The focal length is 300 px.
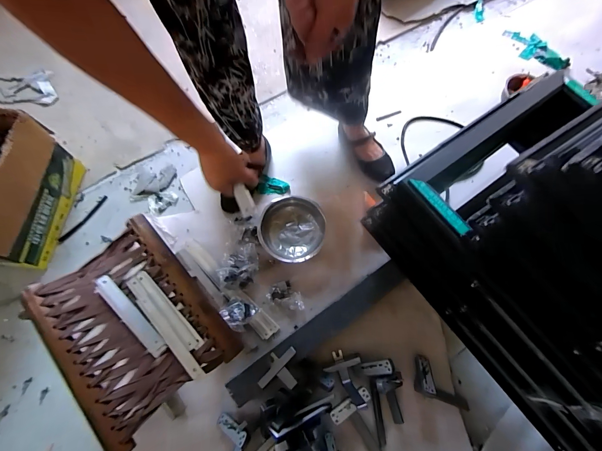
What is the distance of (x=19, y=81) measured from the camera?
3.269 feet

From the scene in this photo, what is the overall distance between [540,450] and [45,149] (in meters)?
1.322

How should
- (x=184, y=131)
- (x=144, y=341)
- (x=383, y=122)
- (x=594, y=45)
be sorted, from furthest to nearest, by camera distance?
(x=594, y=45) → (x=383, y=122) → (x=144, y=341) → (x=184, y=131)

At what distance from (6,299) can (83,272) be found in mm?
441

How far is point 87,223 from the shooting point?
83.7 centimetres

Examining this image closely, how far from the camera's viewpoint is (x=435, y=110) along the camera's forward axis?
40.60 inches

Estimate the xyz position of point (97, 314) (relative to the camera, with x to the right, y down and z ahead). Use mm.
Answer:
(-344, 150, 501)

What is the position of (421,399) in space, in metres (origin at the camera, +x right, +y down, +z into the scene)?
(0.294, 0.425, 0.724)

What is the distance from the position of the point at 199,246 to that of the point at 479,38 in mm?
1329

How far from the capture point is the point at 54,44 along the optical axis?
27.2 centimetres

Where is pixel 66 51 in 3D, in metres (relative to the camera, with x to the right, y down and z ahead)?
(-0.220, -0.164, 0.278)

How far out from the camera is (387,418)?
0.694 m

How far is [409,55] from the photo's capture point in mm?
1123

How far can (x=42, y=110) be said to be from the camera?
97.9cm

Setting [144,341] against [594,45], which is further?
[594,45]

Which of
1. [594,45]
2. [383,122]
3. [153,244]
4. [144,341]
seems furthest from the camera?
[594,45]

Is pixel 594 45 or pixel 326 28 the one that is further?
pixel 594 45

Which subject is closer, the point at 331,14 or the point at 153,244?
the point at 331,14

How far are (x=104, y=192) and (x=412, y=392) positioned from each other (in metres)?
1.008

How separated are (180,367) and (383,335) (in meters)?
0.482

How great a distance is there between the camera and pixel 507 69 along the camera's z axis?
3.594ft

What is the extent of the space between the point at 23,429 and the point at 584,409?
1.102m

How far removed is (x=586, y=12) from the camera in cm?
130.3
